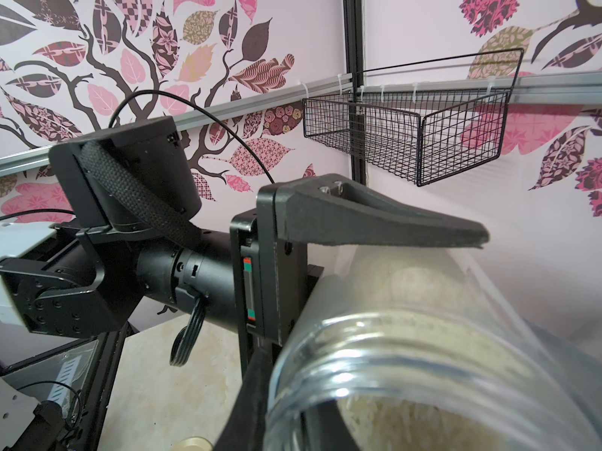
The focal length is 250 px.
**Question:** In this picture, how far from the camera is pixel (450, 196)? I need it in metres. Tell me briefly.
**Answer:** Pixel (450, 196) lies at roughly 0.539 metres from the camera.

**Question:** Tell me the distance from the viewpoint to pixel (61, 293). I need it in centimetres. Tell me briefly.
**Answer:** The z-distance from the camera to pixel (61, 293) is 14.4 centimetres.

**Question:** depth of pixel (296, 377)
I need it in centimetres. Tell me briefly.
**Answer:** Pixel (296, 377) sits 7.6 centimetres from the camera.

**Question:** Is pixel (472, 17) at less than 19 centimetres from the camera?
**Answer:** no

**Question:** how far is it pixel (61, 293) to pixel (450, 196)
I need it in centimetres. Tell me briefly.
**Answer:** The direct distance between pixel (61, 293) and pixel (450, 196) works out to 60.6 centimetres.

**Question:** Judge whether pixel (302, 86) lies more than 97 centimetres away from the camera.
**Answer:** no

